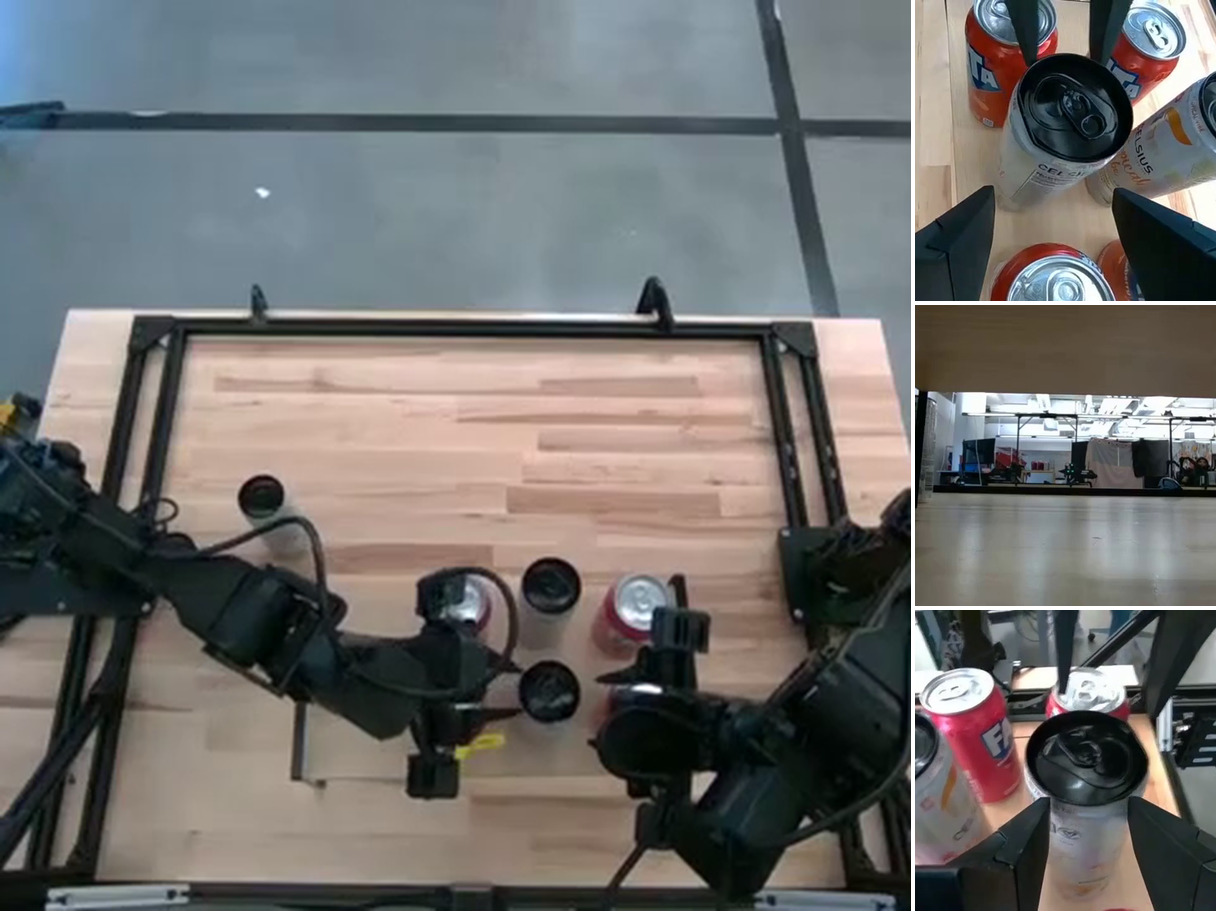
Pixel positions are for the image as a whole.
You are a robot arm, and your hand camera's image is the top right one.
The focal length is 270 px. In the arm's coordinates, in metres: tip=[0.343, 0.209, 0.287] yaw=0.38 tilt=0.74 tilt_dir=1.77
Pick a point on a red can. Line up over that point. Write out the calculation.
Red can: at (1147, 42)
Where the gripper would land: (1019, 229)
Offset right in the image ≈ 0.076 m
Offset up in the image ≈ 0.121 m
Image right, in the arm's axes = (cos(yaw), sin(yaw)) = (cos(0.38), sin(0.38)) = (0.929, 0.371)
Image up, in the arm's axes = (-sin(yaw), cos(yaw)) = (-0.371, 0.929)
Move = offset right × image right + offset up × image up = 0.076 × (0.929, 0.371) + 0.121 × (-0.371, 0.929) = (0.026, 0.141) m
Goal = tip + move = (0.343, 0.209) + (0.026, 0.141) = (0.369, 0.350) m
Length of the move = √(0.026² + 0.141²) = 0.143 m
Lined up to begin with (within 0.02 m)? 0.143 ≥ 0.02, so no
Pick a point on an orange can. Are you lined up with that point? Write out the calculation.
Orange can: at (1005, 49)
Where the gripper would land: (1019, 229)
Offset right in the image ≈ -0.024 m
Offset up in the image ≈ 0.098 m
Image right, in the arm's axes = (cos(yaw), sin(yaw)) = (cos(0.38), sin(0.38)) = (0.929, 0.371)
Image up, in the arm's axes = (-sin(yaw), cos(yaw)) = (-0.371, 0.929)
Move = offset right × image right + offset up × image up = -0.024 × (0.929, 0.371) + 0.098 × (-0.371, 0.929) = (-0.059, 0.082) m
Goal = tip + move = (0.343, 0.209) + (-0.059, 0.082) = (0.284, 0.291) m
Length of the move = √((-0.059)² + 0.082²) = 0.101 m
Lined up (within 0.02 m)? 0.101 ≥ 0.02, so no
